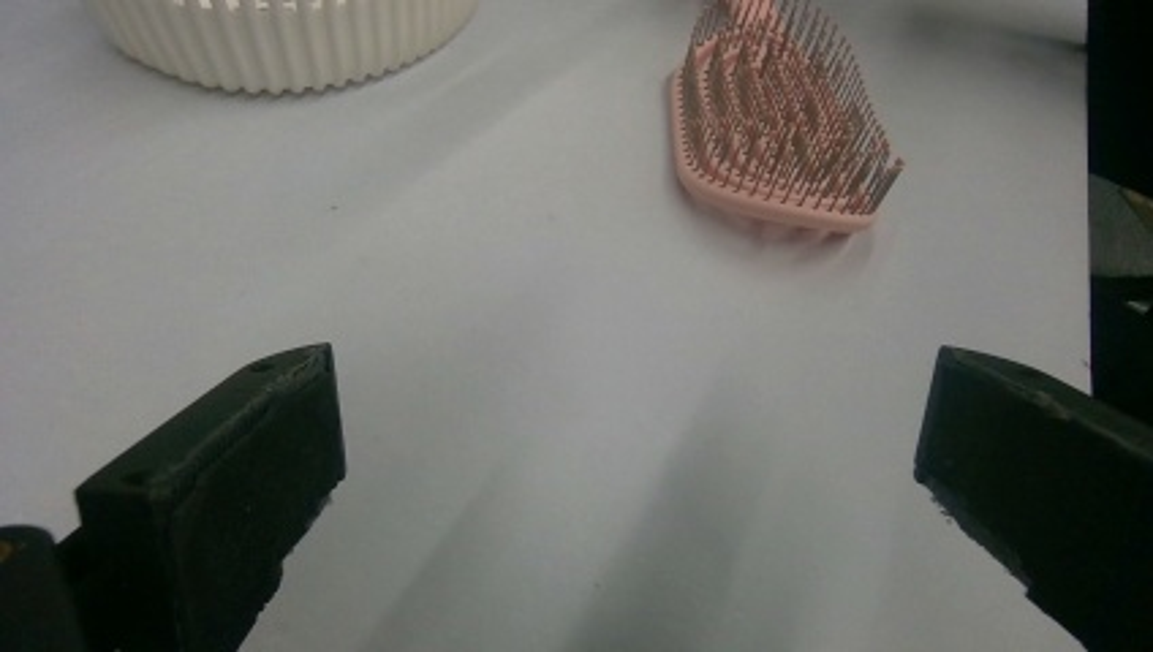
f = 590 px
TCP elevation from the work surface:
4.1 cm
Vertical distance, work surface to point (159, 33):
2.2 cm
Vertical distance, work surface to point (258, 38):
2.6 cm
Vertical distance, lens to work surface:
13.4 cm
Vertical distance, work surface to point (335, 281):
0.0 cm
